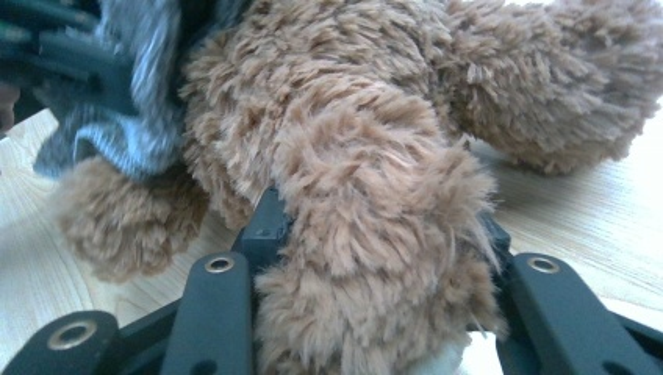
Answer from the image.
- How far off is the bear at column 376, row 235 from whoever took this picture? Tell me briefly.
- Estimated at 6.7 cm.
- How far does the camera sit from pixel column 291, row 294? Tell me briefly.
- About 6.6 cm from the camera.
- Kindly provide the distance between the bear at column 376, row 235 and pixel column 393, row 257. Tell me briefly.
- About 0.5 cm apart.
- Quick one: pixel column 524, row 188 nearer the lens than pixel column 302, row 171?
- no
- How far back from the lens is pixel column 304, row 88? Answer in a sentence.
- Its depth is about 8.8 cm.
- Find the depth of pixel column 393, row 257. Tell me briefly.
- Roughly 6.5 cm.
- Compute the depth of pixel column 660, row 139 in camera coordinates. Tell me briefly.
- About 16.6 cm from the camera.
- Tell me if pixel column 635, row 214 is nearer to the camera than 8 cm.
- no
